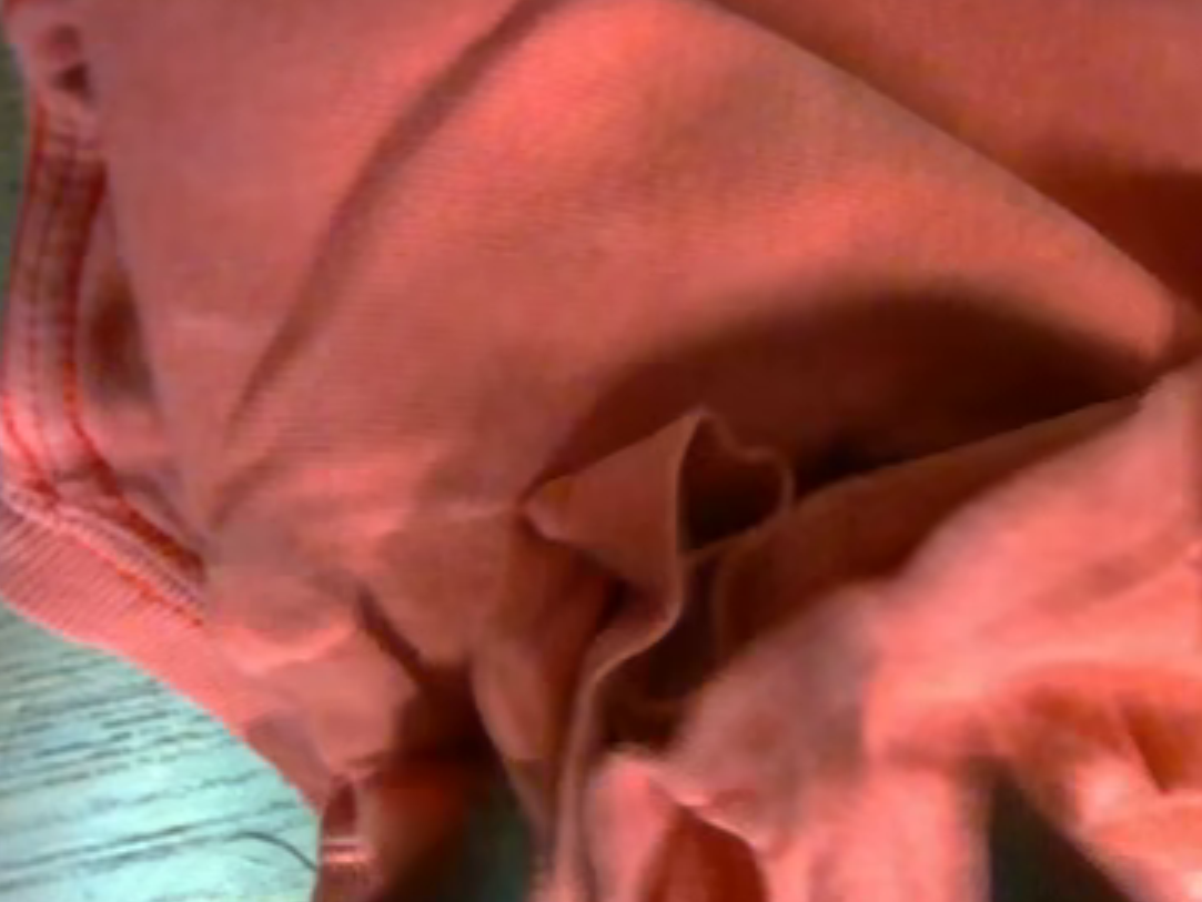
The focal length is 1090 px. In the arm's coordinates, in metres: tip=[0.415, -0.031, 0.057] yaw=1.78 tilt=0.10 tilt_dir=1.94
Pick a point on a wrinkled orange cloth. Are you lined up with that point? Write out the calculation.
Wrinkled orange cloth: pixel (797, 361)
Spot straight below the gripper: (750, 814)
Gap right in the picture ≈ 0.007 m
Gap up in the picture ≈ 0.032 m
Picture right, in the arm's axes = (cos(yaw), sin(yaw)) = (cos(1.78), sin(1.78)) = (-0.208, 0.978)
Picture up, in the arm's axes = (-sin(yaw), cos(yaw)) = (-0.978, -0.208)
Move = gap right · picture right + gap up · picture up = 0.007 · (-0.208, 0.978) + 0.032 · (-0.978, -0.208) = (-0.033, 0.000) m
Target = tip + move = (0.415, -0.031) + (-0.033, 0.000) = (0.382, -0.031) m
Distance to move = √((-0.033)² + 0.000²) = 0.033 m
Lined up (within 0.02 m)? 0.033 ≥ 0.02, so no
